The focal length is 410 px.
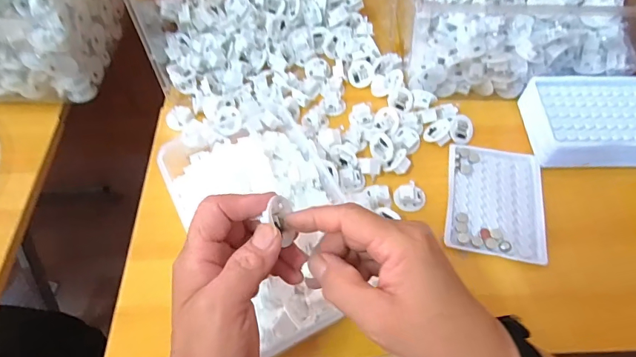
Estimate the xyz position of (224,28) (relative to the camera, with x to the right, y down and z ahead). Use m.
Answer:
(-0.117, -0.188, 0.517)

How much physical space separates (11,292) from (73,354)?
214 millimetres

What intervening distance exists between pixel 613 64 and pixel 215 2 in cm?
48.0

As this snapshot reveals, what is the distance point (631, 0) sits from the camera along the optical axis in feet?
1.63

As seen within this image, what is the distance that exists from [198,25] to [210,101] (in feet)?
0.38

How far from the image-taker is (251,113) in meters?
0.49

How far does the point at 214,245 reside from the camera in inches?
9.55

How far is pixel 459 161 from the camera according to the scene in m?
0.46

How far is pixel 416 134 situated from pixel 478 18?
0.484ft

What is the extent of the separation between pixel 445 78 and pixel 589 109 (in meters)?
0.16

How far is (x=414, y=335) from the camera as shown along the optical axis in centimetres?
22.1

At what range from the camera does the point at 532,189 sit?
43.9 cm

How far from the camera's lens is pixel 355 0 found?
1.805 feet

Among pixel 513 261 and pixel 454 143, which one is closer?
pixel 513 261

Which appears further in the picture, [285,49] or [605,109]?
[285,49]

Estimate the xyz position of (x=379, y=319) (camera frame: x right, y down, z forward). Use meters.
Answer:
(0.033, 0.077, 0.224)

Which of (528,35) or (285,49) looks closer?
(528,35)

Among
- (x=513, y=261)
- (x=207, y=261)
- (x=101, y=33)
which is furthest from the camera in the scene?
(x=101, y=33)

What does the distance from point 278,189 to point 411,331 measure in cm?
22.2

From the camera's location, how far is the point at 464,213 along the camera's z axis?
42.8 centimetres

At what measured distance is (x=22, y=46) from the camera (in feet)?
1.41

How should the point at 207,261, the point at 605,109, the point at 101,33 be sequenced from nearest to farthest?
the point at 207,261, the point at 605,109, the point at 101,33

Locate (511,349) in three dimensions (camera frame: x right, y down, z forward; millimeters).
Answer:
(111, 98, 237)
